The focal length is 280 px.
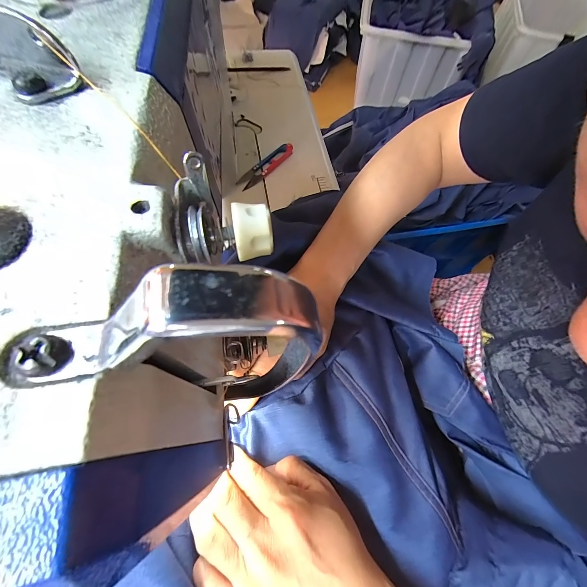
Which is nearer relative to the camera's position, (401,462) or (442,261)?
(401,462)

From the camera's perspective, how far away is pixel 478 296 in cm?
42.8

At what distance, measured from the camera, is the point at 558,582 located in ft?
0.724

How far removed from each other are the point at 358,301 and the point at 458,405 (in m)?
0.151

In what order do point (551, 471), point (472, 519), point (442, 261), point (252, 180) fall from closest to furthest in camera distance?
1. point (551, 471)
2. point (472, 519)
3. point (252, 180)
4. point (442, 261)

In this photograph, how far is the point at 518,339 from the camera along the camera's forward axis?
0.257 metres

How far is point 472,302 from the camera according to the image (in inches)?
16.67

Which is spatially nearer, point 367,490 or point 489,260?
point 367,490

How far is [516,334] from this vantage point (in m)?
0.258

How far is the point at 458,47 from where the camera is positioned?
1297 mm

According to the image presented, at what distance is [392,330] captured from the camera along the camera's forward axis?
327 mm

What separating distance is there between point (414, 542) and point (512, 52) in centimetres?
197.9

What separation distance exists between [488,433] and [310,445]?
0.627ft

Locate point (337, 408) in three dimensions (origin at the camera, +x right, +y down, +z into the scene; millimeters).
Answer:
(39, 103, 254)

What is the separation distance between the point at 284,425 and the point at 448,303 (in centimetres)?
35.0

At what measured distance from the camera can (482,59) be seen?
1264 millimetres

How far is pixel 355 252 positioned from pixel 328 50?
247.5 centimetres

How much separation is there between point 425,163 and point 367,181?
62 millimetres

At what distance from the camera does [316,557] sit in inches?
6.90

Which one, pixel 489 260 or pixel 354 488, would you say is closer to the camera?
pixel 354 488

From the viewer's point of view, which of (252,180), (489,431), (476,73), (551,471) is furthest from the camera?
(476,73)

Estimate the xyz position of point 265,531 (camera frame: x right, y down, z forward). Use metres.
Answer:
(-0.018, 0.153, 0.181)

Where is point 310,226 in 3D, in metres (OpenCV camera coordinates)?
(0.018, -0.074, 0.314)
